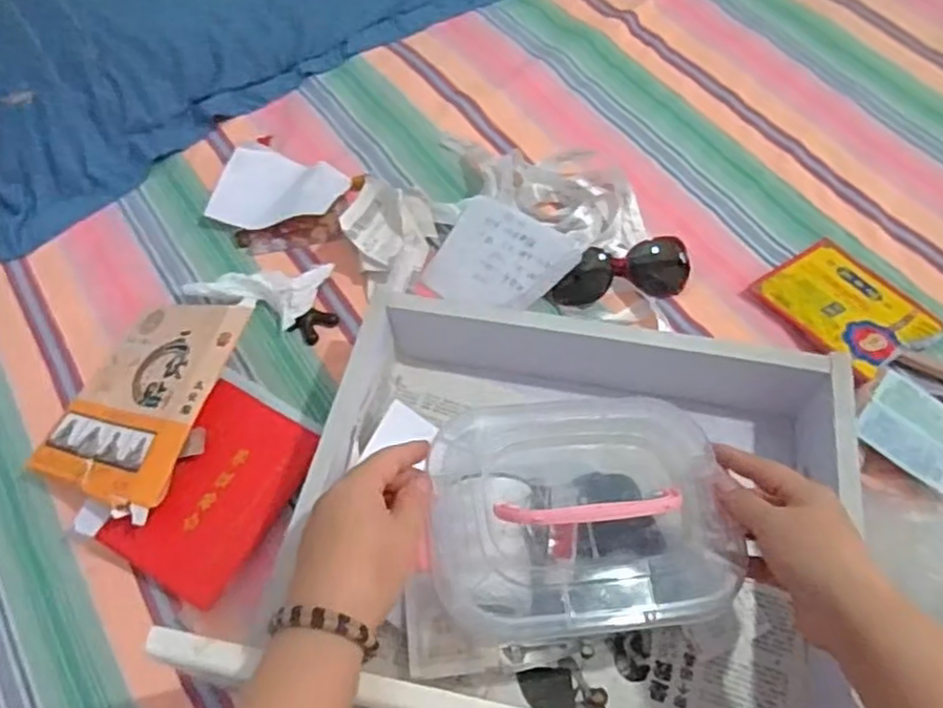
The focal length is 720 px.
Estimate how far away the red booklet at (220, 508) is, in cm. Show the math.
Edge pixels: (274, 408), (148, 578)
Real span ~ 17.1 cm
Span in the image = sqrt((274 - 148)**2 + (578 - 408)**2) = 212 px
Distance = focal length * real span / span in the image = 720 * 17.1 / 212 = 58.1 cm
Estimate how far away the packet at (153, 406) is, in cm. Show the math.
Edge pixels: (196, 305), (101, 503)
Real span ~ 18.6 cm
Span in the image = sqrt((196 - 101)**2 + (503 - 305)**2) = 220 px
Distance = focal length * real span / span in the image = 720 * 18.6 / 220 = 60.9 cm
